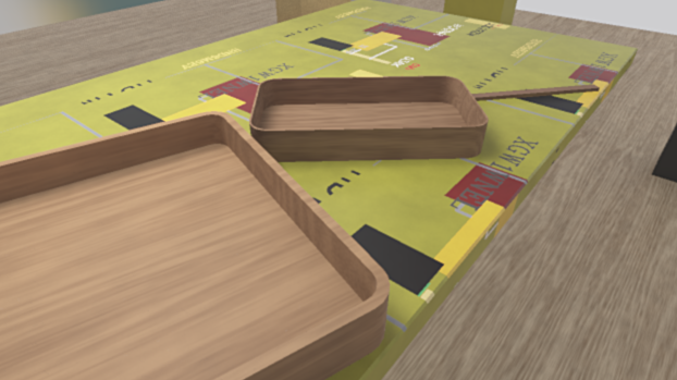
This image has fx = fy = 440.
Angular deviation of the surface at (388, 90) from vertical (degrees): 0°
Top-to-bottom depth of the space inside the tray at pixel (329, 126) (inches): 1.4 inches
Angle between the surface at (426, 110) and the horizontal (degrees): 0°
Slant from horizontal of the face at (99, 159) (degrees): 90°
